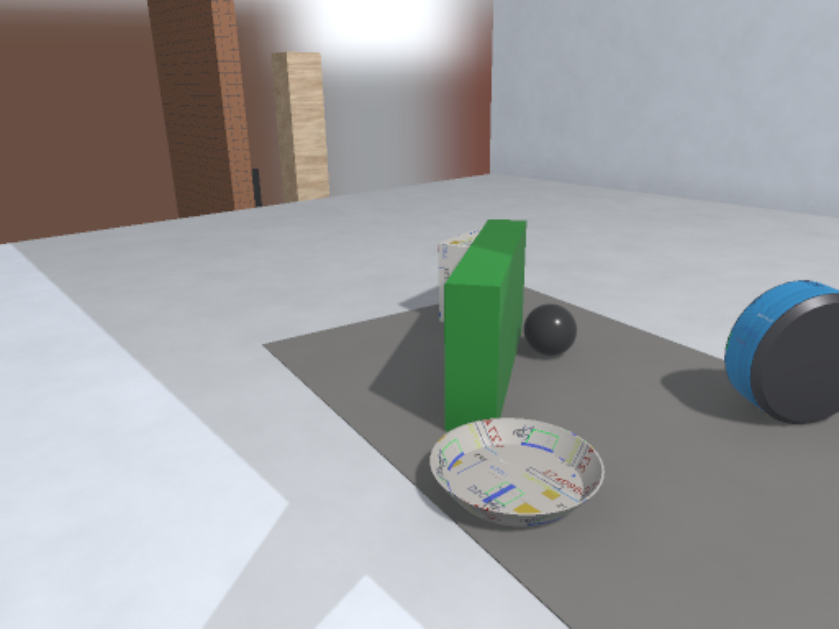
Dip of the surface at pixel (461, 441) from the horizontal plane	54 degrees
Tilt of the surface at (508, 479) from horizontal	0 degrees
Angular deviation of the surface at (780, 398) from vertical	0 degrees
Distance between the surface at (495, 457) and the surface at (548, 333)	0.14 metres
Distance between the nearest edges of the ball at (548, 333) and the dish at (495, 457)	0.11 metres
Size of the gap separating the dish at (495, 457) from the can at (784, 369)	0.11 metres
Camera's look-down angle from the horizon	20 degrees
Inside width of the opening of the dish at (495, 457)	0.09 metres
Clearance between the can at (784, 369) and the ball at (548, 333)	0.11 metres
